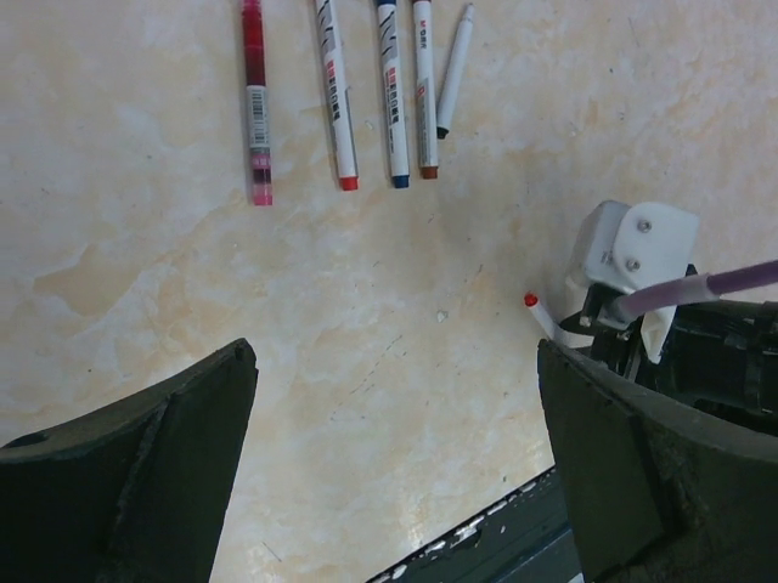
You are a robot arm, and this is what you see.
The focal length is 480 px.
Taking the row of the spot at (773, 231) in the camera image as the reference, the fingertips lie below it.
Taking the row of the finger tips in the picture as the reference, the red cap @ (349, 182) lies above it.
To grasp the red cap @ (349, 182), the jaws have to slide left.
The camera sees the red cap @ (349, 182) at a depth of 265 millimetres.
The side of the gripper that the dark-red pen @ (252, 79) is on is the left.
